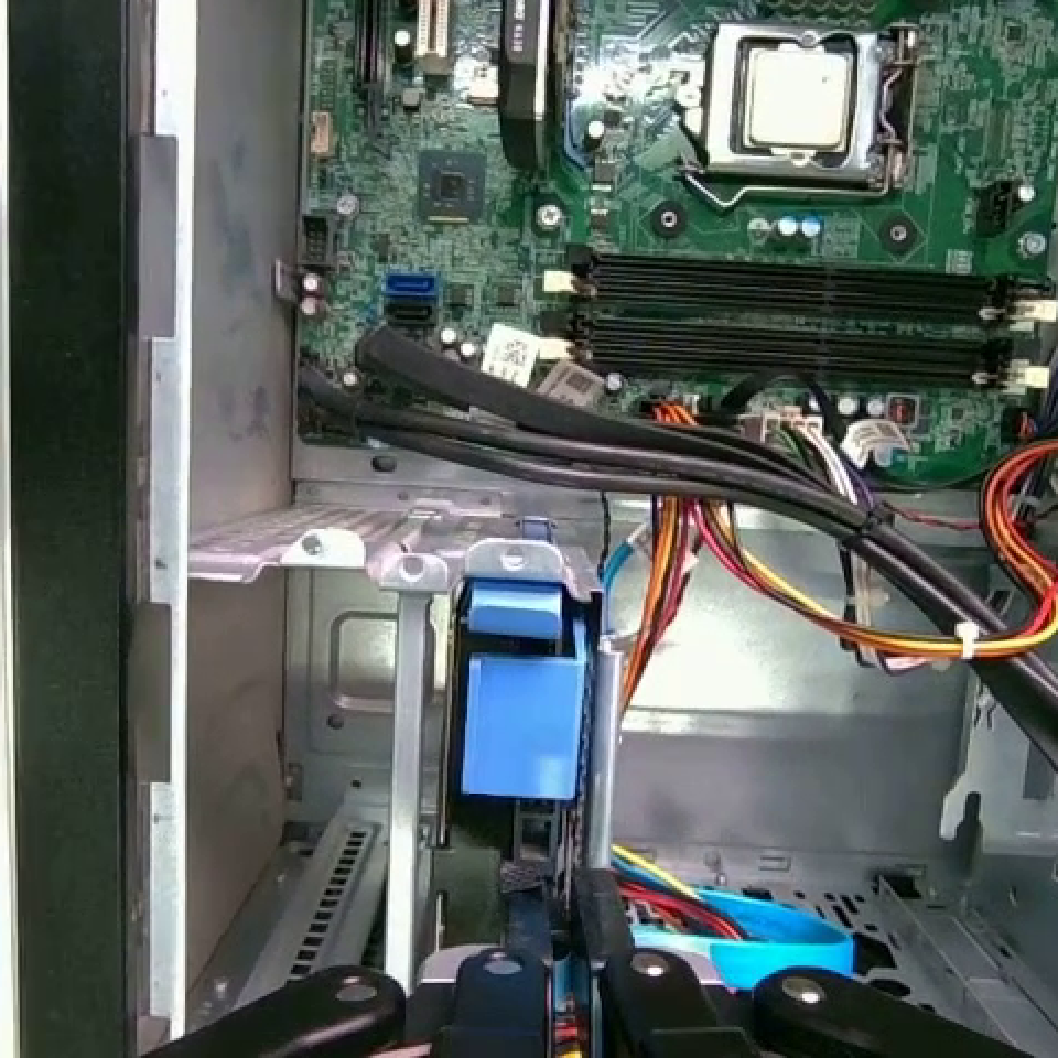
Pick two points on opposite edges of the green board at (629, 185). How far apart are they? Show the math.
Physical size ≈ 24.3 cm
Edges: (307, 185), (1056, 185)
Size in the image = 1056 - 307 = 749 px
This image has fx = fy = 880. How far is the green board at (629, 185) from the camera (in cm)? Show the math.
Depth = focal length * physical size / size in the image = 880 * 24.3 / 749 = 28.6 cm
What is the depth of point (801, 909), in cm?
30.4
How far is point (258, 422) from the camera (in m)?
0.263
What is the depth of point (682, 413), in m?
0.257
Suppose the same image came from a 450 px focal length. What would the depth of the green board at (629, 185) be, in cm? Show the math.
Depth = focal length * physical size / size in the image = 450 * 24.3 / 749 = 14.6 cm
